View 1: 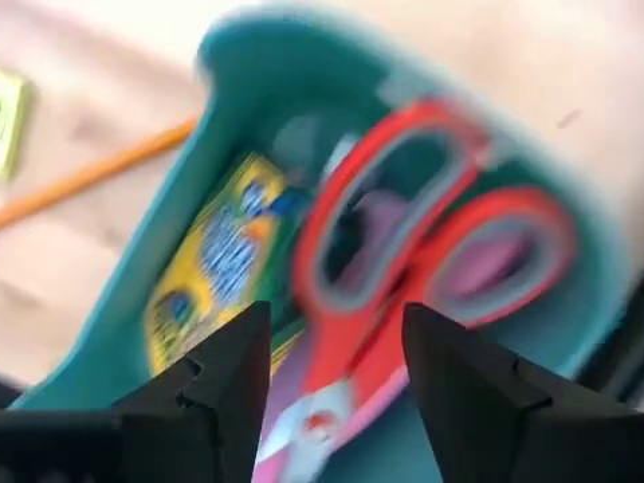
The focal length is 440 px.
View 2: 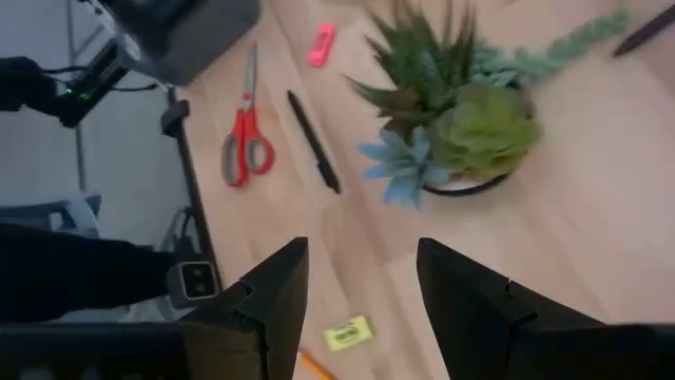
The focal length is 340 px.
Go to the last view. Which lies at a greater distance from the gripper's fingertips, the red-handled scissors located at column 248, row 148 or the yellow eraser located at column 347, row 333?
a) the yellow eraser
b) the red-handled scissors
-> b) the red-handled scissors
